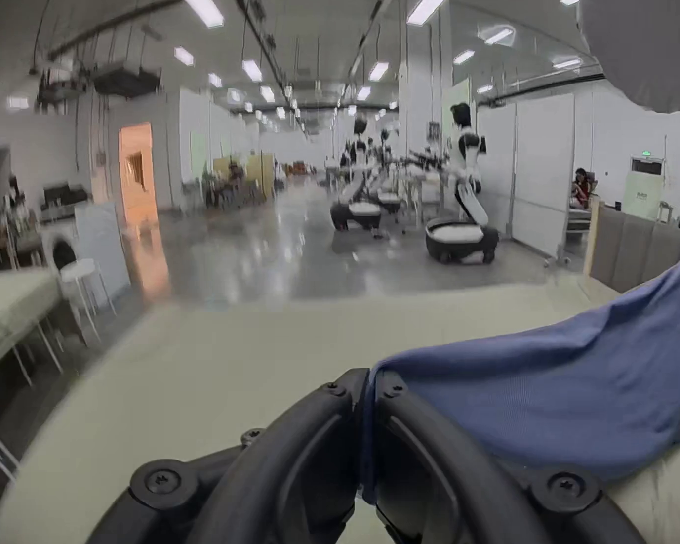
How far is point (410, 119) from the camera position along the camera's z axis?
5.41 meters

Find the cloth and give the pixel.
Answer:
(562, 394)

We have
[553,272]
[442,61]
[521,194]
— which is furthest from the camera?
[442,61]

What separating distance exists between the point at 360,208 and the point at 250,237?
1667mm

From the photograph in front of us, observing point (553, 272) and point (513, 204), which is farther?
point (513, 204)

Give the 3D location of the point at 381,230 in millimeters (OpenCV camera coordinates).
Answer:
(616, -619, 4075)

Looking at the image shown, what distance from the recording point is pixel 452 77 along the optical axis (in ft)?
16.11

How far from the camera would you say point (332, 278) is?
250.9 cm

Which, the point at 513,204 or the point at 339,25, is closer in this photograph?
the point at 513,204

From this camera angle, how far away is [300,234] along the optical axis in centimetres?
404.4

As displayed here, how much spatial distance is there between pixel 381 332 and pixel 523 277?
207.9cm

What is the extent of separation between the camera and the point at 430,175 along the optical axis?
356.7cm

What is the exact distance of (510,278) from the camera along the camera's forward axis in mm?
2228

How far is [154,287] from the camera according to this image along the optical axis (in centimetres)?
236.9

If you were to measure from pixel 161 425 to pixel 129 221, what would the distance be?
7.65 metres

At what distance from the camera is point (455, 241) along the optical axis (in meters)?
2.45

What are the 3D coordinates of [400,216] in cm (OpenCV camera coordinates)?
(109.3, -100.7, 496.3)

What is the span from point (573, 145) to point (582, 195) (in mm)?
2863
